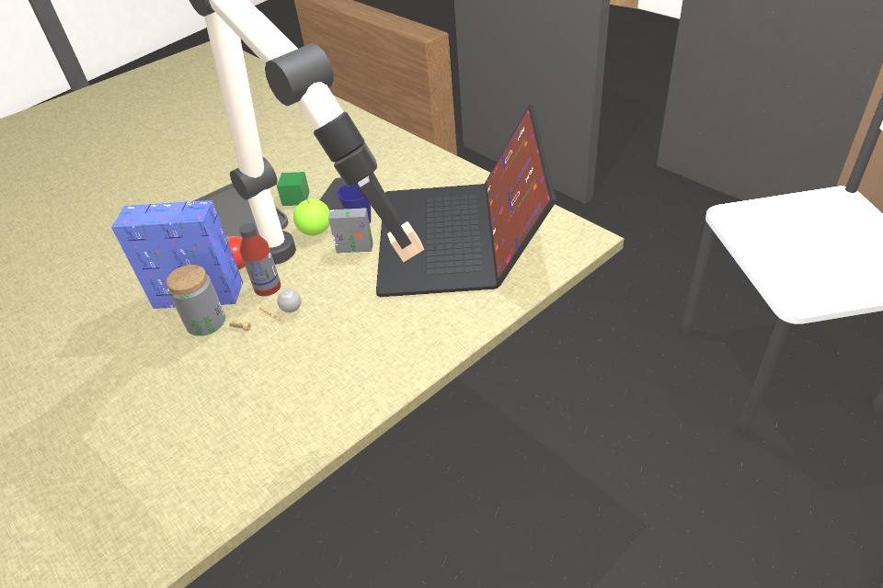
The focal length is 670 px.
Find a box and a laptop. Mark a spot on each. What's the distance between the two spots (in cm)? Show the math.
Box: pixel (350, 230), depth: about 136.8 cm
Laptop: pixel (471, 223), depth: about 142.8 cm
Gap in the image plane: about 24.9 cm
Depth gap = 142.8 - 136.8 = 6.0 cm
Total distance = sqrt(gap in the image plane^2 + depth gap^2) = sqrt(24.9^2 + 6.0^2) = 25.6 cm
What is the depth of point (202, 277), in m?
1.20
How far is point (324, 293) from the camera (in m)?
1.32
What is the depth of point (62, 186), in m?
1.70
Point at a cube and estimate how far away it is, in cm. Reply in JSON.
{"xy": [292, 188], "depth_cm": 152.3}
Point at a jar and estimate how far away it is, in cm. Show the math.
Pixel: (195, 299)
Edge pixels: (180, 267), (212, 333)
Span in pixels = sqrt((212 - 180)^2 + (333 - 267)^2) = 73 px
True span: about 13.3 cm
Depth = focal length * true span / span in pixels = 670 * 13.3 / 73 = 122.1 cm
